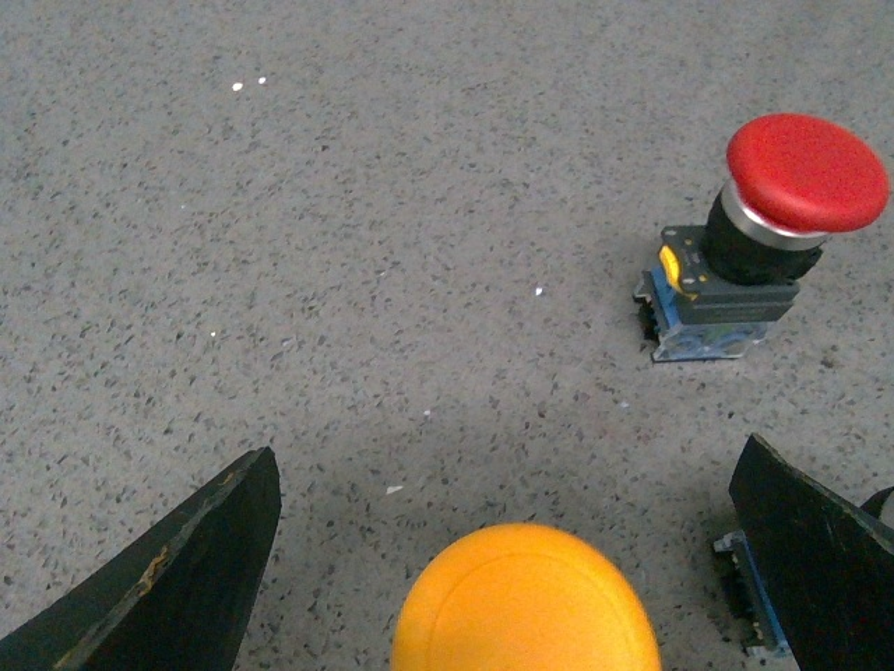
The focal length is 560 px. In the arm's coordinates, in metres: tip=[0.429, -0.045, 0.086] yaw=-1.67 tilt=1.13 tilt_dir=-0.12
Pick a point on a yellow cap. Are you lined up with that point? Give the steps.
Yellow cap: pixel (525, 601)
Where the gripper would land if lowered vertically: (463, 551)
Offset right in the image: about 0.002 m
Offset up in the image: about -0.026 m
Image right, in the arm's axes = (cos(yaw), sin(yaw)) = (cos(-1.67), sin(-1.67)) = (-0.099, -0.995)
Image up, in the arm's axes = (-sin(yaw), cos(yaw)) = (0.995, -0.099)
Move = offset right * image right + offset up * image up = 0.002 * (-0.099, -0.995) + (-0.026) * (0.995, -0.099) = (-0.026, 0.001) m
New position = tip + move = (0.429, -0.045) + (-0.026, 0.001) = (0.403, -0.044) m
Length of the move = sqrt((-0.026)^2 + 0.001^2) = 0.026 m
Lined up (within 0.02 m)? 0.026 >= 0.02, so no
